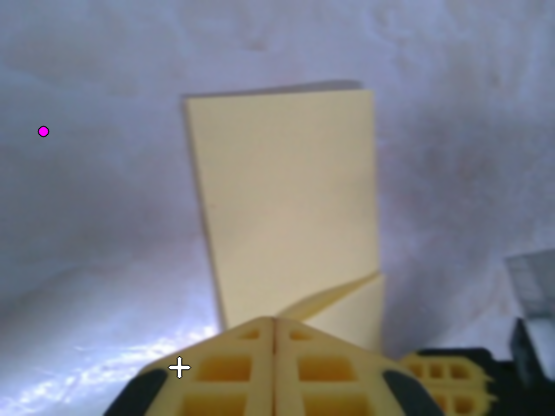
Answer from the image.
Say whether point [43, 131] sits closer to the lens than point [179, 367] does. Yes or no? No.
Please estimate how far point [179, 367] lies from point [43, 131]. 3.1 inches.
